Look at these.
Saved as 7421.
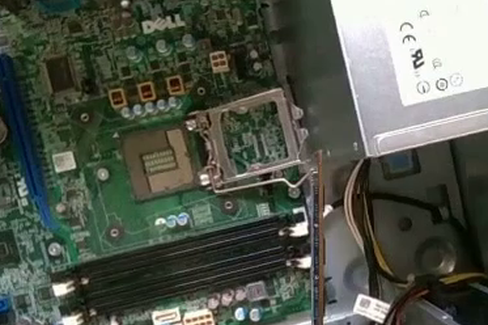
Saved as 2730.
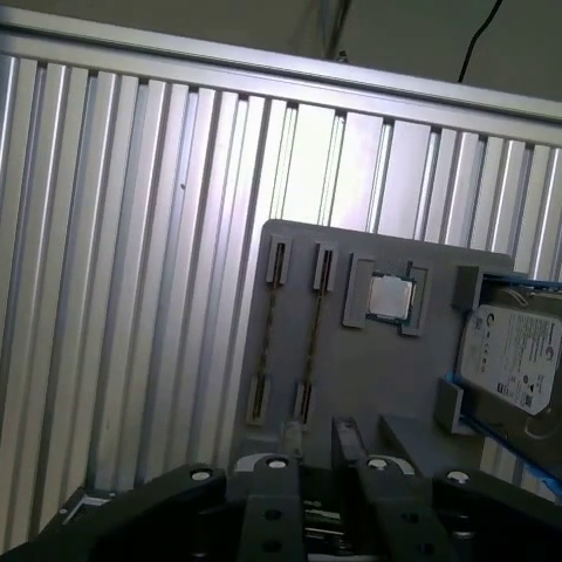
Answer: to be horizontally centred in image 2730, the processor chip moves left.
